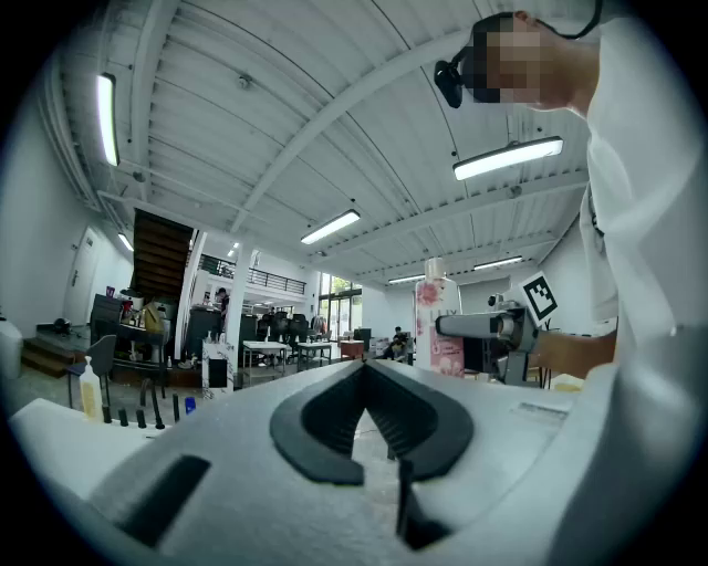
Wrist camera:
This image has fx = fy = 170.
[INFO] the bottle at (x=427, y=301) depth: 0.22 metres
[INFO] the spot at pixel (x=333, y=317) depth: 6.05 metres
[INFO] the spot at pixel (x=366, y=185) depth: 1.96 metres
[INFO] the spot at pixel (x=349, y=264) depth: 4.64 metres
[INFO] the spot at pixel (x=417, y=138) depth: 1.29 metres
